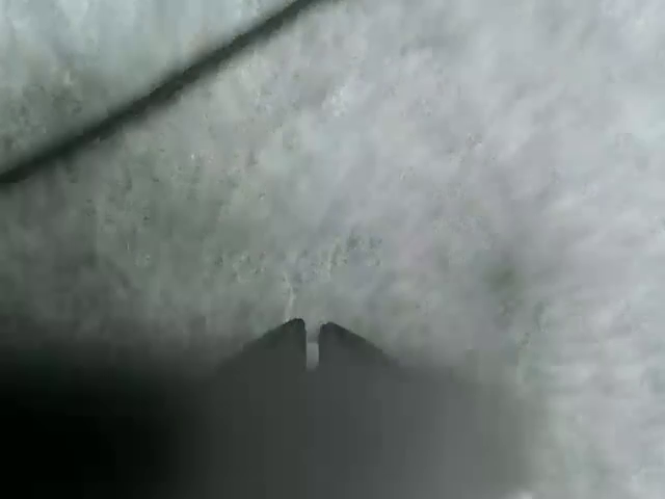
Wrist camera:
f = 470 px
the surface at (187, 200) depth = 5.4 inches
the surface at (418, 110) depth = 5.9 inches
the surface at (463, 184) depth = 6.1 inches
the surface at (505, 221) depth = 6.3 inches
